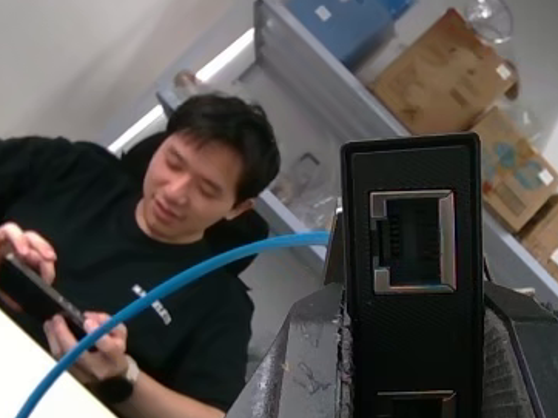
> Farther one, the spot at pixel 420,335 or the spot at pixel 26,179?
the spot at pixel 26,179
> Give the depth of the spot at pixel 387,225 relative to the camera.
about 3.6 in
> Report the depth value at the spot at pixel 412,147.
about 3.7 in
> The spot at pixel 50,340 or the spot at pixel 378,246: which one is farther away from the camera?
the spot at pixel 50,340
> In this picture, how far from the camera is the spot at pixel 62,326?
about 30.4 in
